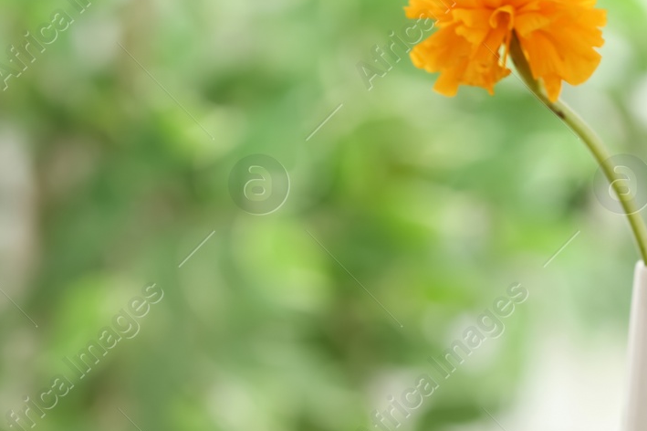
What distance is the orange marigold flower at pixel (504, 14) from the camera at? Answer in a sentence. The depth of the orange marigold flower at pixel (504, 14) is 0.607m.
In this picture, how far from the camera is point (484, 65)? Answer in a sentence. By my estimate, point (484, 65) is 0.613m from the camera.
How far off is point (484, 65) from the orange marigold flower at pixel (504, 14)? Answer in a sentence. A straight line from the orange marigold flower at pixel (504, 14) to point (484, 65) would be 0.017m long.
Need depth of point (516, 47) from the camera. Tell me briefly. From the lens, point (516, 47) is about 0.615m away.
